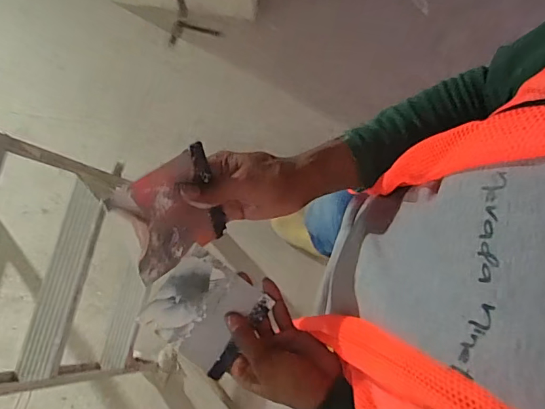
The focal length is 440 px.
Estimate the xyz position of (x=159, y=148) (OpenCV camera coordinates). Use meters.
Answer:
(-0.408, -0.202, 1.593)

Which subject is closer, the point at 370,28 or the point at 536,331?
the point at 536,331

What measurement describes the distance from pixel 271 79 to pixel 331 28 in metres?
0.295

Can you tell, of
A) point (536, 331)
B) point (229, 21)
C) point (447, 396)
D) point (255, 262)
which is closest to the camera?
point (536, 331)

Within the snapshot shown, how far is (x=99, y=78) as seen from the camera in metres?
1.581

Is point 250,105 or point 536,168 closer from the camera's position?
point 536,168

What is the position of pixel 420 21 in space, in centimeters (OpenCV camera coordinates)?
(57.7, -71.5, 172.1)

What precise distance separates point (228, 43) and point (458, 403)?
61.70 inches

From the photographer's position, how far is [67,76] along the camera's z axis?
5.186 feet

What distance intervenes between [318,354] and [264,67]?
136.3 centimetres

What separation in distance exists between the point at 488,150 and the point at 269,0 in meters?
1.460

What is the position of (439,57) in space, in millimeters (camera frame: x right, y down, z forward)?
(670, -589, 1764)

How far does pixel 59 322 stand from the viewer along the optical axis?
937mm

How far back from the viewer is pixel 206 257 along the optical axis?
0.461 m

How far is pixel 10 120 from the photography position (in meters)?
1.548

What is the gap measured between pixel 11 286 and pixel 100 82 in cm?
75.9

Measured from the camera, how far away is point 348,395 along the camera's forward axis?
1.385 feet

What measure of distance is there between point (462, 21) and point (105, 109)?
1408 mm

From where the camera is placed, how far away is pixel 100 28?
5.276 ft

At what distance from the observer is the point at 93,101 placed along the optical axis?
5.153ft

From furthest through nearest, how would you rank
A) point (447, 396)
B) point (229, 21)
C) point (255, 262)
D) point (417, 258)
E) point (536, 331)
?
point (229, 21) → point (255, 262) → point (417, 258) → point (447, 396) → point (536, 331)

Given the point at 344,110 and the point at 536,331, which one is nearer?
the point at 536,331

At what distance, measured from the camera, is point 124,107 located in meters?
1.583
